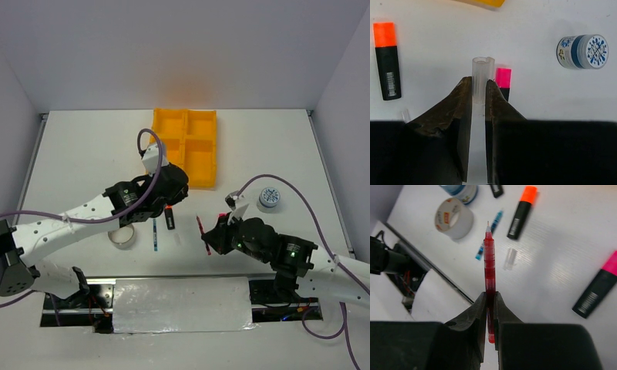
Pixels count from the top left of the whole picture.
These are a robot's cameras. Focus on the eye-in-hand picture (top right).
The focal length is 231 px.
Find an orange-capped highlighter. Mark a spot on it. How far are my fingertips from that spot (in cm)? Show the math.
Where the fingertips would meet: pixel (479, 85), depth ~ 14.9 cm
Orange-capped highlighter: pixel (386, 61), depth ~ 30.3 cm
Forward = object depth - fingertip depth = 30.3 - 14.9 = 15.4 cm
Right of the fingertips ~ -12.8 cm
Down from the fingertips ~ -1.4 cm
Straight-line distance = sqrt(forward**2 + right**2 + down**2) = sqrt(15.4**2 + (-12.8)**2 + (-1.4)**2) = 20.1 cm
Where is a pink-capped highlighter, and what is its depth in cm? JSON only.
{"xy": [503, 75], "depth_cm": 38.5}
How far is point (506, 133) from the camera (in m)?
0.04
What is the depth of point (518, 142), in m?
0.03
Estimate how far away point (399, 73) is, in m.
0.32
